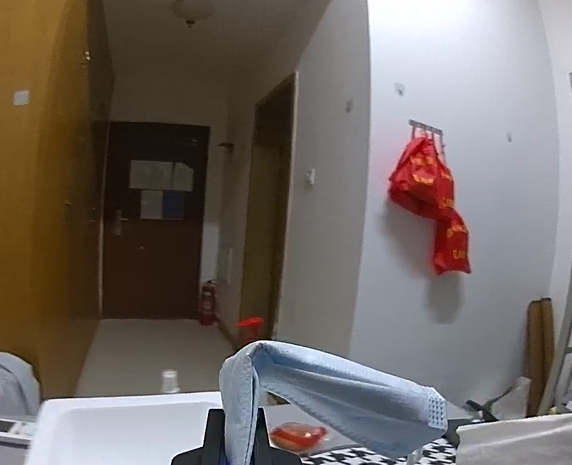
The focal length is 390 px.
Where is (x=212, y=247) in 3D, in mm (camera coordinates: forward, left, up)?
(4006, 768, -155)

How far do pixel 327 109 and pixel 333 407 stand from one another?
1.945 meters

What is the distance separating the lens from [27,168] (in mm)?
1170

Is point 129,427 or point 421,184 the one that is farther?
point 421,184

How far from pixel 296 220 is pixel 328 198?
1.245 feet

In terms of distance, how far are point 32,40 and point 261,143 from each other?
6.567ft

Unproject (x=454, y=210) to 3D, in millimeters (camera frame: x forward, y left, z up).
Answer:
(1641, -767, 129)

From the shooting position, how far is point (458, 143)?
1745mm

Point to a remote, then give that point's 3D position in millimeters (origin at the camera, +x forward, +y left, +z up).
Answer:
[5,427], at (391, 402, -262)

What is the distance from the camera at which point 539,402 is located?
74.39 inches

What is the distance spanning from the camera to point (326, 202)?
1.878 m

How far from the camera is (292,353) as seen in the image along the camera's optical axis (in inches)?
4.15

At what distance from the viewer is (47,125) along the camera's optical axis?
128.3cm

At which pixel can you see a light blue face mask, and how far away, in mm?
(330, 395), 108 mm

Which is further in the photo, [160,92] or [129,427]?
[160,92]

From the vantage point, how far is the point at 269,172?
297.8 centimetres

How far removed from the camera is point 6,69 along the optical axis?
3.648 ft

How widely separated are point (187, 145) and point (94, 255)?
149.9cm

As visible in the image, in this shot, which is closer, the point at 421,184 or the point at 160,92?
the point at 421,184
